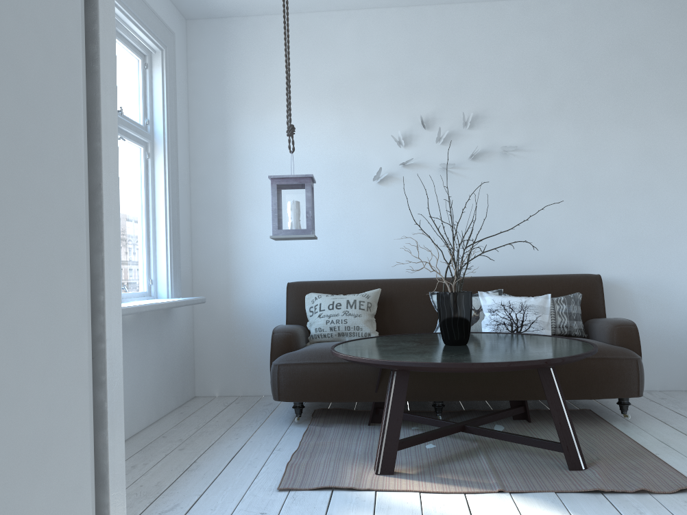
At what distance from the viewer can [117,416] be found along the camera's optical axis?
2.37 ft

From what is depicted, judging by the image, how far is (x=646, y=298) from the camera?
4255 millimetres

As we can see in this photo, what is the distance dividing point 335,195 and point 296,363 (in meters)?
1.45

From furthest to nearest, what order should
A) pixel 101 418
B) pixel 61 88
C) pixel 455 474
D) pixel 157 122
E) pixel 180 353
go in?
pixel 180 353 > pixel 157 122 > pixel 455 474 > pixel 101 418 > pixel 61 88

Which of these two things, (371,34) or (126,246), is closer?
(126,246)

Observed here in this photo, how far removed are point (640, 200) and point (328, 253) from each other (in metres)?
2.23

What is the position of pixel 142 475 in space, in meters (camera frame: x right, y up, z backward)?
(-0.89, -0.97, -2.70)

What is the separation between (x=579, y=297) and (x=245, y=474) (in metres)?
2.44

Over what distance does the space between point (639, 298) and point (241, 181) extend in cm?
296

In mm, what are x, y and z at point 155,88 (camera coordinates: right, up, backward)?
(-1212, 1088, -3934)

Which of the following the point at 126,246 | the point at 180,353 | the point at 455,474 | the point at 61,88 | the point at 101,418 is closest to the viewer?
the point at 61,88

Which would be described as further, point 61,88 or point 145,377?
point 145,377

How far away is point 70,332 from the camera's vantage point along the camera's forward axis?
2.05 feet

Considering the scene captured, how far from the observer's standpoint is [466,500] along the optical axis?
2.34m

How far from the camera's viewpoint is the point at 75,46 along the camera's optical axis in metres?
0.66

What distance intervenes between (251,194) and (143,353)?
1.46 m

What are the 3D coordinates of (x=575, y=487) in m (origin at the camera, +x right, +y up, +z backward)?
(0.92, -0.91, -2.38)

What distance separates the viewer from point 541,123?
4.35m

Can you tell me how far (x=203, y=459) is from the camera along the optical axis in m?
2.91

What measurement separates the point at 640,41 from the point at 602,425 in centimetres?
272

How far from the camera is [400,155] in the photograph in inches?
174

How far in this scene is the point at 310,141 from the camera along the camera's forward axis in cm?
448
